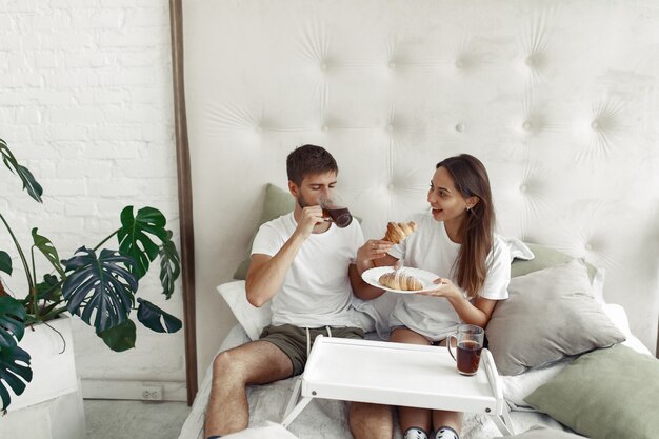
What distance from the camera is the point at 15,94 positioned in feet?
7.48

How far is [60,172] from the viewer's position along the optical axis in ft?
7.65

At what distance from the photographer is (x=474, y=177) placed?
1788 millimetres

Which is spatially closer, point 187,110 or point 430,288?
point 430,288

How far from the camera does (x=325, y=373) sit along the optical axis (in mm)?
1495

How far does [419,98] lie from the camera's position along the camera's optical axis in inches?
83.3

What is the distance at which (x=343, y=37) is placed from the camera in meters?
2.11

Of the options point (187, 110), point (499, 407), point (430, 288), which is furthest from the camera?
point (187, 110)

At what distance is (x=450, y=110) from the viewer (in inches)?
83.0

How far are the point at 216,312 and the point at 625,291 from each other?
1.54 m

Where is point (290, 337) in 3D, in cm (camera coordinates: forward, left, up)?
(187, 12, -37)

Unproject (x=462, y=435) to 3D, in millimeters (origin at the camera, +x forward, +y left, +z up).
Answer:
(1490, -334, -541)

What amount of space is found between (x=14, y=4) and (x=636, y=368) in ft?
7.85

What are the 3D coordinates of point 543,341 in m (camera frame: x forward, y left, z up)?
(1.67, -0.60, -0.34)

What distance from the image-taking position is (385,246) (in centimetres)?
177

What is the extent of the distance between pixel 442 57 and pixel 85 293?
4.56 ft

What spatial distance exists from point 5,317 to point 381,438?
1.03m

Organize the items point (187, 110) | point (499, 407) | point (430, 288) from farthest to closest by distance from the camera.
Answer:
point (187, 110), point (430, 288), point (499, 407)

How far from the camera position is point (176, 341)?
246cm

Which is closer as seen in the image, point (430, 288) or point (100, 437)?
point (430, 288)

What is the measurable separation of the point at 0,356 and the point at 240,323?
759mm

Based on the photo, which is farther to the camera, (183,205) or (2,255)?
(183,205)

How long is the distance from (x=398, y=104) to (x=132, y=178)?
1.07 m
